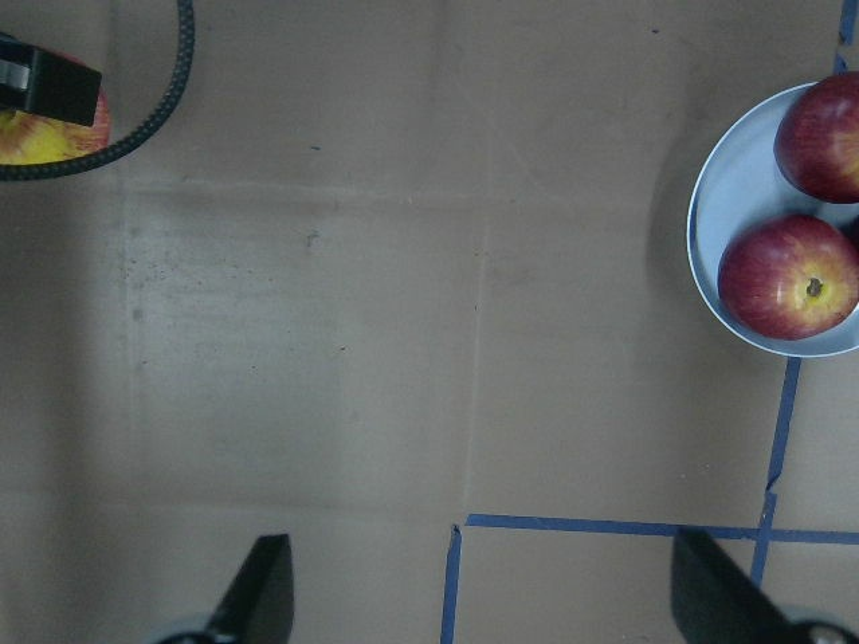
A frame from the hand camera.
1. Compute the distance along the gripper's forward axis from the finger tips to the apple at (x=788, y=271). A rough figure will do. Tell me briefly.
Roughly 224 mm.
2. How far must the end effector travel sideways and vertically to aim directly at the apple at (x=788, y=271)? A rough figure will do. Tell me briefly.
I'd say 200 mm right and 67 mm up.
